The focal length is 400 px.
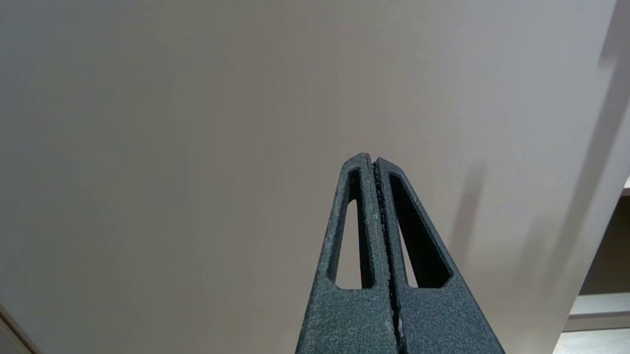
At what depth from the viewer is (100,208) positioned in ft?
1.796

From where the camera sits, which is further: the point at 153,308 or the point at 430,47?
the point at 153,308

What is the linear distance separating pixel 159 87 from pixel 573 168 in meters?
0.540

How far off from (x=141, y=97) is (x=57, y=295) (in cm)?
38.8

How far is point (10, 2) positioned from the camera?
1.343 ft

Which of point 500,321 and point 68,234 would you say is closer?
point 68,234

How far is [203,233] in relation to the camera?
1.881 ft

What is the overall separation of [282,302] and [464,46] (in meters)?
0.470

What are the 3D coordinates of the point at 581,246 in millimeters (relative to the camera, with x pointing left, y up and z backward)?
(-425, -111, -611)

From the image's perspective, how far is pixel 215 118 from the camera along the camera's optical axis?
1.570ft

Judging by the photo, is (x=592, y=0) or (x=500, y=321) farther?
(x=500, y=321)

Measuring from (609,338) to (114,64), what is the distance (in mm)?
1110

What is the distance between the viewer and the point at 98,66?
44.4 cm

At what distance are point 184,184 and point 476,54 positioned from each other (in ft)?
1.279

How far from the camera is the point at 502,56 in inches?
17.36

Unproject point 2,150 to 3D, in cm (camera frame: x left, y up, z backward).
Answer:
(37.6, 3.2, -49.8)

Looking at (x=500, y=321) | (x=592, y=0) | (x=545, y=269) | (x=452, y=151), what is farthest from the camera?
(x=500, y=321)

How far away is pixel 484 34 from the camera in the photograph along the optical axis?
0.428 m

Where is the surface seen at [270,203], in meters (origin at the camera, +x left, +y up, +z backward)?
(0.060, -0.036, -0.547)

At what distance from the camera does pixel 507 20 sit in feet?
1.379

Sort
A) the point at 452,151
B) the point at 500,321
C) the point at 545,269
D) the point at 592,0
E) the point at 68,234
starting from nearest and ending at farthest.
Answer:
the point at 592,0 < the point at 452,151 < the point at 68,234 < the point at 545,269 < the point at 500,321

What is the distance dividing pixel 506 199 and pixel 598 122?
0.149 meters

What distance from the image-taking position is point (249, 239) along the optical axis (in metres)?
0.582
